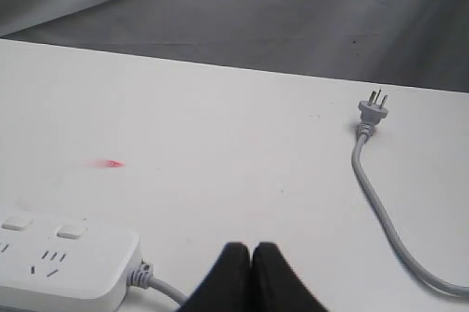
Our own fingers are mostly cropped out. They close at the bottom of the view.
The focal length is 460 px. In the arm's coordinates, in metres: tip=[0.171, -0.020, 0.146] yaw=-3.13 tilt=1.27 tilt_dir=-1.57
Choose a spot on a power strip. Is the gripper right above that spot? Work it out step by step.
Power strip: at (44, 264)
Going straight down, the gripper lands: below the image
Gap right in the image ≈ -0.124 m
Gap up in the image ≈ 0.126 m
Image right, in the arm's axes = (cos(yaw), sin(yaw)) = (cos(-3.13), sin(-3.13)) = (-1.000, -0.012)
Image up, in the arm's axes = (-sin(yaw), cos(yaw)) = (0.012, -1.000)
Move = gap right × image right + gap up × image up = -0.124 × (-1.000, -0.012) + 0.126 × (0.012, -1.000) = (0.126, -0.125) m
New position = tip + move = (0.171, -0.020) + (0.126, -0.125) = (0.297, -0.145) m
Distance to move = √(0.126² + (-0.125)²) = 0.177 m
Lined up (within 0.02 m)? 0.177 ≥ 0.02, so no
